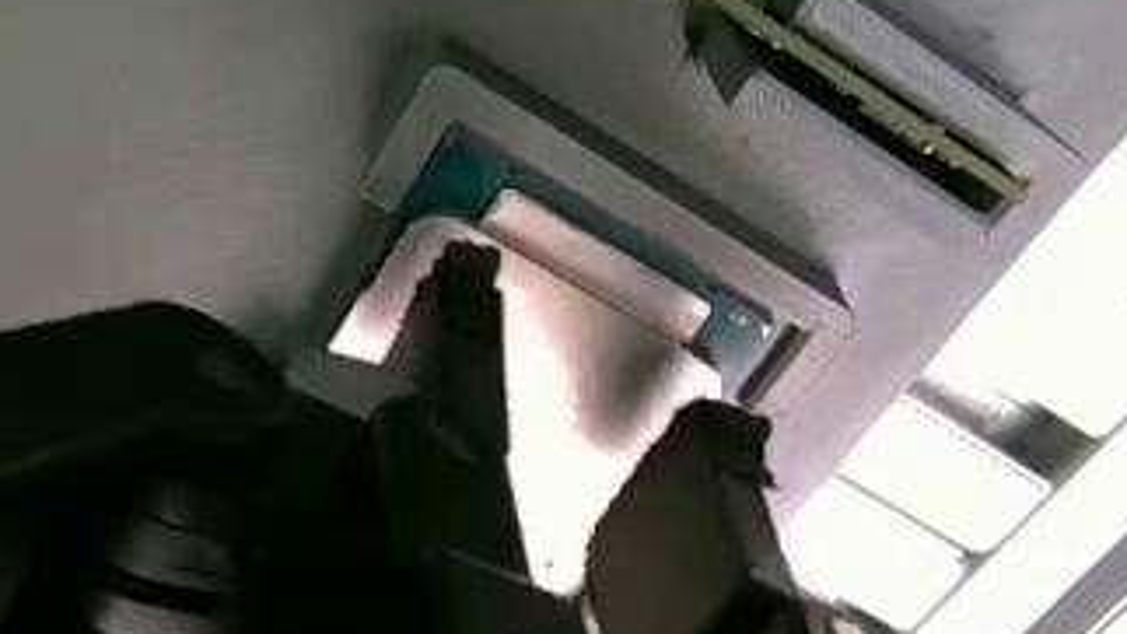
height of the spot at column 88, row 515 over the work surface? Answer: About 77 mm.
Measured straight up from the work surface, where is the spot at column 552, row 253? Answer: About 16 mm.
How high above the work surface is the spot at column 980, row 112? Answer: About 27 mm.
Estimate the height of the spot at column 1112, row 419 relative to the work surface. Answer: About 0 mm.
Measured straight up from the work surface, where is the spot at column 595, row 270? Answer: About 16 mm.
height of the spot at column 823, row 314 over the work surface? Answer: About 16 mm.
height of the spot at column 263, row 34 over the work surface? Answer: About 0 mm.
